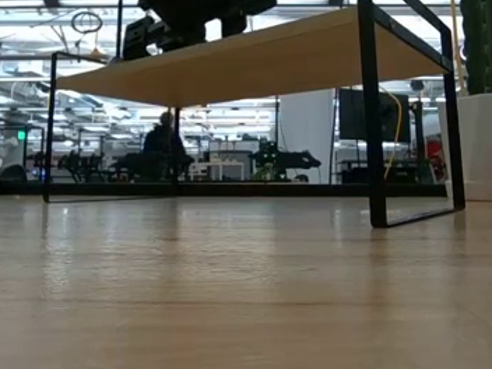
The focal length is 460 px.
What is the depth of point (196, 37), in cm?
51.7
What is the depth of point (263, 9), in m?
0.443
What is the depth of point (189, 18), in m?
0.454
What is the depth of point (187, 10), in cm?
44.7
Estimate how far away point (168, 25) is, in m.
0.469
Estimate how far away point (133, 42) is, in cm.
49.4
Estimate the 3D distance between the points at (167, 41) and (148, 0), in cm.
6.3
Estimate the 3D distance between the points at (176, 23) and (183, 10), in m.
0.019
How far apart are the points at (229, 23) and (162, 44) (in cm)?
7.6
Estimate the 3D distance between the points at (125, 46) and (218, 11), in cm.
11.4
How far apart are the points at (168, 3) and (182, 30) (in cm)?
3.7
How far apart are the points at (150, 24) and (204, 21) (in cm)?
7.9
